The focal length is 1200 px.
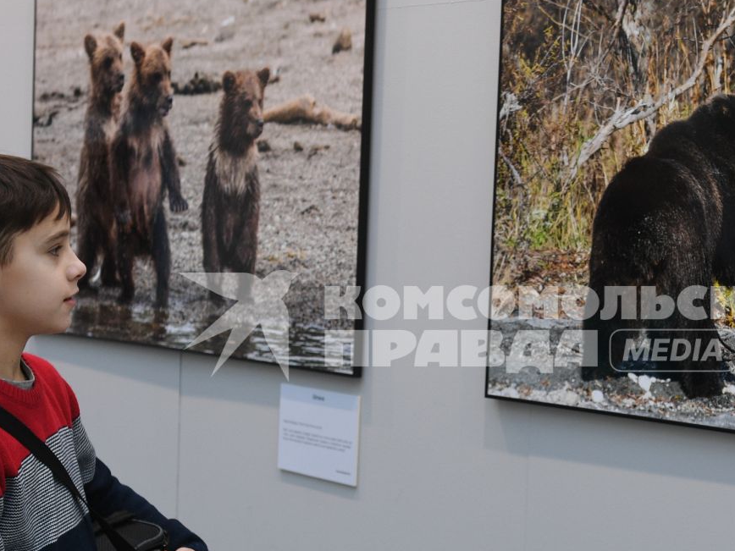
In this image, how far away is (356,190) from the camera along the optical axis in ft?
8.60

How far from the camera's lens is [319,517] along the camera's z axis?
277 centimetres

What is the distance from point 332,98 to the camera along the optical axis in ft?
8.76

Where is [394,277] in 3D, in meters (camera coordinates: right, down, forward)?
(0.06, 0.00, 2.59)

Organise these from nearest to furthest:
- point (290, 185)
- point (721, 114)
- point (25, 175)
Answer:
1. point (25, 175)
2. point (721, 114)
3. point (290, 185)

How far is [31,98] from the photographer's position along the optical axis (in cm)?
348

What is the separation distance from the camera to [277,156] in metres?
2.79

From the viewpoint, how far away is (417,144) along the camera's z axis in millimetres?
2546

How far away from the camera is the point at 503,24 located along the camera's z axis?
2.33 metres

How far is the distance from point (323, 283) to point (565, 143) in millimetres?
715

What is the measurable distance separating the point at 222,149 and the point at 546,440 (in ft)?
3.60

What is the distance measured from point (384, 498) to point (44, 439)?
1.06m

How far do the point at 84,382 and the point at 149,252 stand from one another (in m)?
0.51

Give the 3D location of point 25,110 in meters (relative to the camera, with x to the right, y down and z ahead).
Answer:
(-0.95, -0.46, 3.52)

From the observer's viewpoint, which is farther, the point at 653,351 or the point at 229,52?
the point at 229,52

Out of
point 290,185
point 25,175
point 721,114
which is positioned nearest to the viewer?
point 25,175

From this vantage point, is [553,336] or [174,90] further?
[174,90]

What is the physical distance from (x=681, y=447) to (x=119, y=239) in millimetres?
1643

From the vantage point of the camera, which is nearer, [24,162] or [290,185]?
[24,162]

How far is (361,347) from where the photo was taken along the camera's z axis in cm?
266

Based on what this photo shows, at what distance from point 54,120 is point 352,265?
114 centimetres

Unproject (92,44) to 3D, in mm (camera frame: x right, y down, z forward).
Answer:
(-707, -599, 3246)

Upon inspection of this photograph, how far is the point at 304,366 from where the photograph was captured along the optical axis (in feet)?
9.01
